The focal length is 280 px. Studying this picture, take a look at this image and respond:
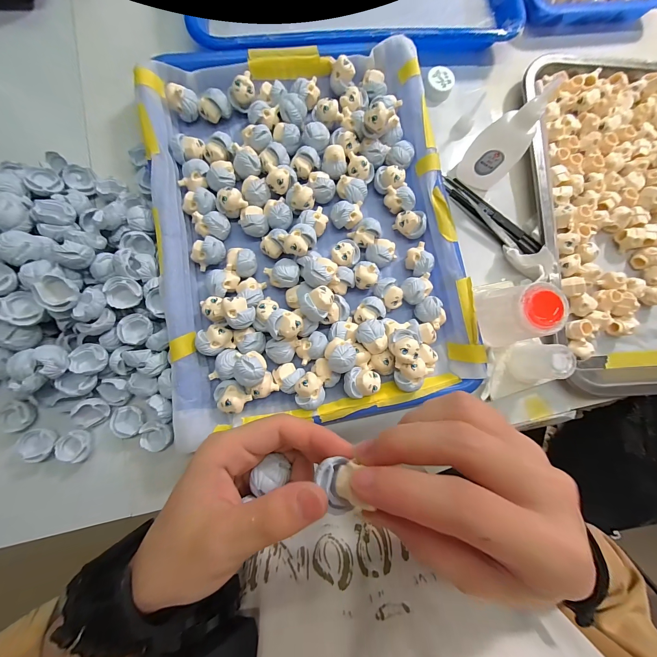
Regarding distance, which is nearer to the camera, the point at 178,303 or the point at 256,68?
the point at 178,303

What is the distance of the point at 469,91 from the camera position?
30.3 cm

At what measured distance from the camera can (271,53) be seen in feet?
0.832

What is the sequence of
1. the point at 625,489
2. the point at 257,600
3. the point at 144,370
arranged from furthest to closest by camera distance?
the point at 625,489 → the point at 144,370 → the point at 257,600

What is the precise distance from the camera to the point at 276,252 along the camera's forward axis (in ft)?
0.802

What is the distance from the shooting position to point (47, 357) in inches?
7.77

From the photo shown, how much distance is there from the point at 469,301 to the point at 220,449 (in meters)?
0.218

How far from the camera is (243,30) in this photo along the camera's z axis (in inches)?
10.93

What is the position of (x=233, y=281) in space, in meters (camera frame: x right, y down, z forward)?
(-0.080, -0.039, 0.238)

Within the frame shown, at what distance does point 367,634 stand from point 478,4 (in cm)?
55.4

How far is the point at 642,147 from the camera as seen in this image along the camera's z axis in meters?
0.292

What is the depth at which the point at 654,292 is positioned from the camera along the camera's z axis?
276mm

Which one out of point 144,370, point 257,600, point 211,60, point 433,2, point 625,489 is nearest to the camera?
point 257,600

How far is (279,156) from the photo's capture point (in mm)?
249

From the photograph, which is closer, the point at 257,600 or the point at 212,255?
the point at 257,600

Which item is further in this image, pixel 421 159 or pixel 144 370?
pixel 421 159

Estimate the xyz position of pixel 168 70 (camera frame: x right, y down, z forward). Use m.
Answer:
(-0.140, -0.225, 0.248)

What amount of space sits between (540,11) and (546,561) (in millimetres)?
489

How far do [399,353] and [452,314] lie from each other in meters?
0.074

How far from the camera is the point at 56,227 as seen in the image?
21.6 centimetres

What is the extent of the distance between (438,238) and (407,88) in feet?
0.489

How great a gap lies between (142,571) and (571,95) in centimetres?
52.2

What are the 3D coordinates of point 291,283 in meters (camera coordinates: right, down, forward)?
(-0.032, -0.038, 0.240)
